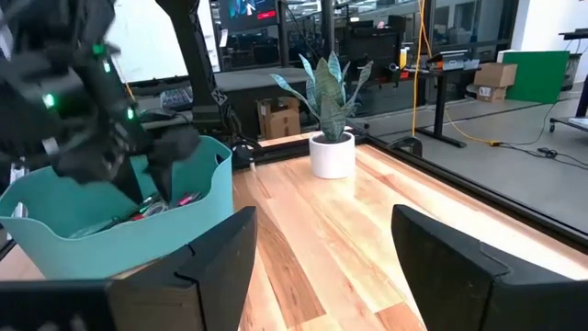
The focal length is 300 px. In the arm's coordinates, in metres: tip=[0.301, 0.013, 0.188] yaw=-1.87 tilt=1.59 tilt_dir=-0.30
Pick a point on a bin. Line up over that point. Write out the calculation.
Bin: pixel (120, 240)
Where the gripper would land: below the image
Error right in the image: about -0.247 m
Error up in the image: about 0.218 m
Image right, in the arm's axes = (cos(yaw), sin(yaw)) = (cos(-1.87), sin(-1.87)) = (-0.295, -0.956)
Image up, in the arm's axes = (-sin(yaw), cos(yaw)) = (0.956, -0.295)
Move = error right * image right + error up * image up = -0.247 * (-0.295, -0.956) + 0.218 * (0.956, -0.295) = (0.281, 0.172) m
Goal = tip + move = (0.301, 0.013) + (0.281, 0.172) = (0.582, 0.185) m
Distance to move = sqrt(0.281^2 + 0.172^2) = 0.329 m
Already lined up (within 0.02 m)? 0.329 >= 0.02, so no
